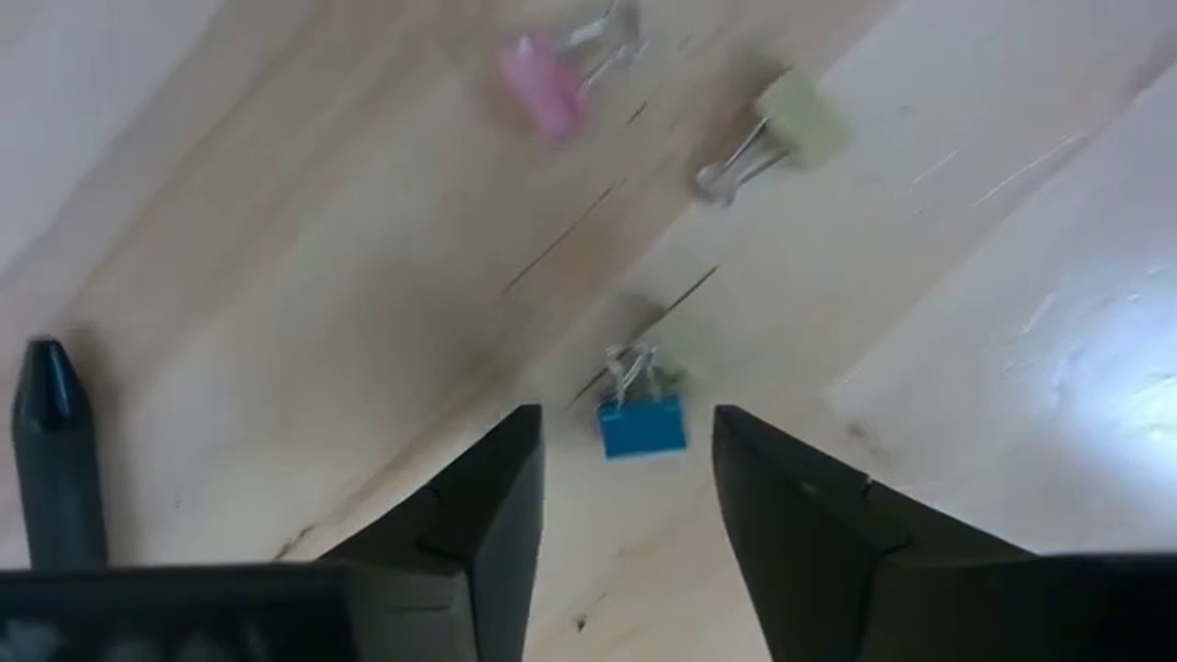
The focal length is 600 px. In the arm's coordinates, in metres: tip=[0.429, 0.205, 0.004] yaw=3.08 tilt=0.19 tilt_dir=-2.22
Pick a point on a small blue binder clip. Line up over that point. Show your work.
Small blue binder clip: pixel (640, 427)
Where the gripper would land: (641, 431)
Offset right in the image ≈ 0.000 m
Offset up in the image ≈ 0.000 m
Image right, in the arm's axes = (cos(yaw), sin(yaw)) = (cos(3.08), sin(3.08)) = (-0.998, 0.062)
Image up, in the arm's axes = (-sin(yaw), cos(yaw)) = (-0.062, -0.998)
Move = offset right * image right + offset up * image up = 0.000 * (-0.998, 0.062) + 0.000 * (-0.062, -0.998) = (0.000, 0.000) m
Goal = tip + move = (0.429, 0.205) + (0.000, 0.000) = (0.429, 0.205) m
Distance to move = sqrt(0.000^2 + 0.000^2) = 0.000 m
Already lined up (within 0.02 m)? 0.000 < 0.02, so yes
